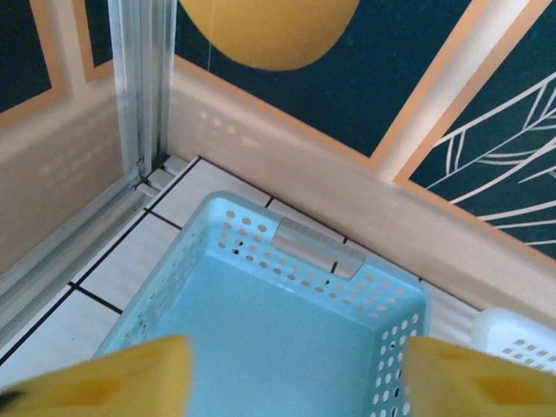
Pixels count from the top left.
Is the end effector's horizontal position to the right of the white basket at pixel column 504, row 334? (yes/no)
no
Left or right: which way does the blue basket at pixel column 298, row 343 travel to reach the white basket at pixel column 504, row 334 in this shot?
right
